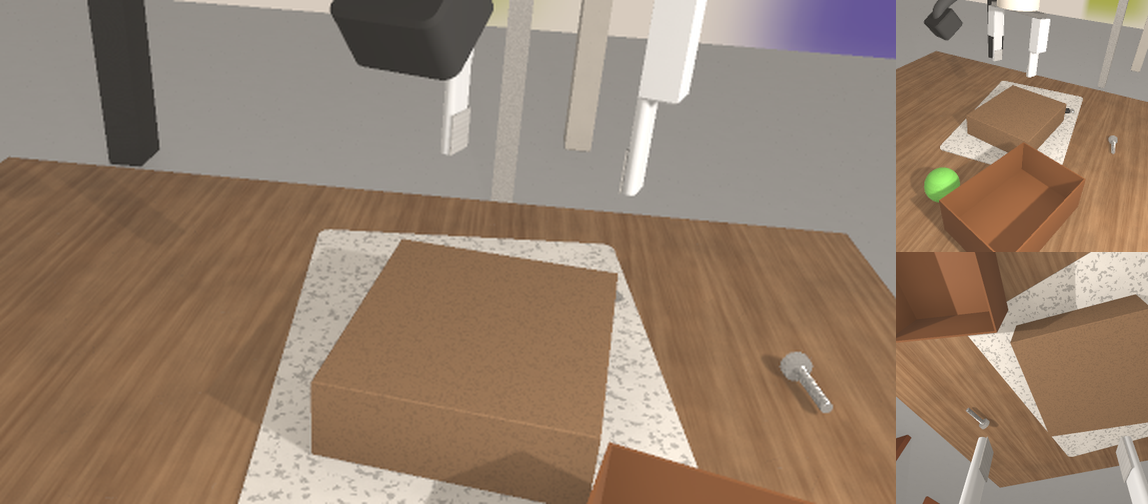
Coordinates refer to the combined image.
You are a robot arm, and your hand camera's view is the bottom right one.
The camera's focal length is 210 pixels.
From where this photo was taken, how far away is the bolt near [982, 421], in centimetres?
Around 40.0 centimetres.
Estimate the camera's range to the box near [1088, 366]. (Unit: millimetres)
246 millimetres, roughly.
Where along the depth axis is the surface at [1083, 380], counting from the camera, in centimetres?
Maybe 26.1 centimetres.
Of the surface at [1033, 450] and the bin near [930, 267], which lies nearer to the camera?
It's the bin near [930, 267].
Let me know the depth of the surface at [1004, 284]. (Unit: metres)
0.252 metres from the camera.
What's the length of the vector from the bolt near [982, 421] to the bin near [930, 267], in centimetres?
26.2 centimetres
